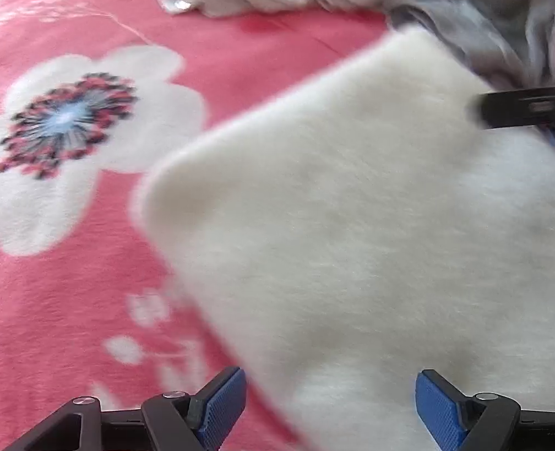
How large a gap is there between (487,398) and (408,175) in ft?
0.388

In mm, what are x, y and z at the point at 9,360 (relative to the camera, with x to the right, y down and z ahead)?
(-142, 63, 173)

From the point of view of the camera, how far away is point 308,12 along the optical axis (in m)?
0.418

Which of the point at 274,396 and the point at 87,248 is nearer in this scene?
the point at 274,396

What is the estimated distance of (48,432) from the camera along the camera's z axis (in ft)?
0.241

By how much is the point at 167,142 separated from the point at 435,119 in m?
0.171

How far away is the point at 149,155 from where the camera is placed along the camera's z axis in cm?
26.1

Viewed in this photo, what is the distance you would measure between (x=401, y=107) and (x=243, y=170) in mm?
86

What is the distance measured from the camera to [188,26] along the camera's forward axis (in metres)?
0.379

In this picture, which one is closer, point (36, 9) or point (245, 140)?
point (245, 140)

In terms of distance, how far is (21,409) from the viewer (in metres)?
0.159

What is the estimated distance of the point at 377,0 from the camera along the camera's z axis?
0.420 metres

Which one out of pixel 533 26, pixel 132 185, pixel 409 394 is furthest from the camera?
pixel 533 26

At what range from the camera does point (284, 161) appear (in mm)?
192

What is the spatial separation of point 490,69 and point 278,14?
0.228m

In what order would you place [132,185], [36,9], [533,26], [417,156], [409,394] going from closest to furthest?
[409,394] < [417,156] < [132,185] < [533,26] < [36,9]

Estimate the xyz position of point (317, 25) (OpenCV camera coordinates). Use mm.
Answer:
(36, -212, 397)

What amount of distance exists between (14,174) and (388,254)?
255mm

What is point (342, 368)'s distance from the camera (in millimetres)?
159

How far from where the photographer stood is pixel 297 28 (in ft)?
1.271

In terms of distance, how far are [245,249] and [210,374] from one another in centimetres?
6.0

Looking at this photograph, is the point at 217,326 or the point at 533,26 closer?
the point at 217,326

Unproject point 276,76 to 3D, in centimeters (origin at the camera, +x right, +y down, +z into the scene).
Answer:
(-0.3, -12.3, 32.6)
